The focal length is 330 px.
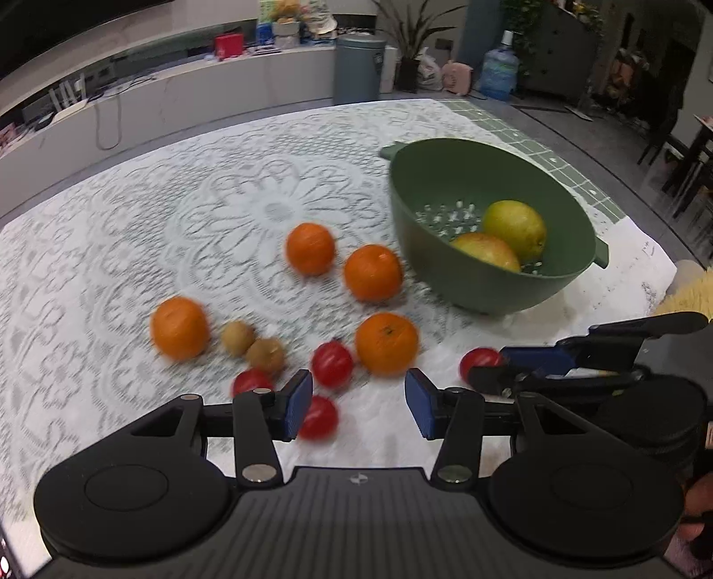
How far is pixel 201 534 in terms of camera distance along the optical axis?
0.041m

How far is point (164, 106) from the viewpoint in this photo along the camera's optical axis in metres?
1.178

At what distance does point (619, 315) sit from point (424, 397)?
12.87 inches

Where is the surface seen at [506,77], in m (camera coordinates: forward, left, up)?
(1.877, -1.095, 1.625)

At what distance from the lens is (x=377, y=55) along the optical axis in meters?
1.296

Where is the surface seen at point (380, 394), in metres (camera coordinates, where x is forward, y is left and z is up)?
(0.227, -0.016, -0.068)

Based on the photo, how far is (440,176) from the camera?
33.2 centimetres

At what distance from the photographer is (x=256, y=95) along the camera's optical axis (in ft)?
4.580

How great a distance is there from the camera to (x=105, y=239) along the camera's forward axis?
298 millimetres

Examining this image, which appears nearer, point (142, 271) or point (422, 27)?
point (142, 271)

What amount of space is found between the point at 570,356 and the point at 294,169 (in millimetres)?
364

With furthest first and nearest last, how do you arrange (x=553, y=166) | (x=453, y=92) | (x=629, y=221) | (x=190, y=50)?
(x=453, y=92)
(x=190, y=50)
(x=553, y=166)
(x=629, y=221)

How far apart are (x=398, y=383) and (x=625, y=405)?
161mm

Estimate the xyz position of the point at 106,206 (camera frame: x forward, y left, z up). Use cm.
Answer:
(33.5, 33.2, 12.0)

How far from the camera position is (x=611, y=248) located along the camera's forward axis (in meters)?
0.365

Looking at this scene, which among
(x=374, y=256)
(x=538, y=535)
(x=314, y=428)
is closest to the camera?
(x=538, y=535)

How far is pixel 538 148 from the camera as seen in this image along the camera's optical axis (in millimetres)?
532

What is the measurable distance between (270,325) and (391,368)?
10.0 centimetres

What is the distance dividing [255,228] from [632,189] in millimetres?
2279

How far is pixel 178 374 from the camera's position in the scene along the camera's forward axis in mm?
219

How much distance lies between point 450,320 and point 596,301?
0.626ft

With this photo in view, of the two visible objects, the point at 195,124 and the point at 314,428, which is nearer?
the point at 314,428

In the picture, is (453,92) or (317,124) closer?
(317,124)
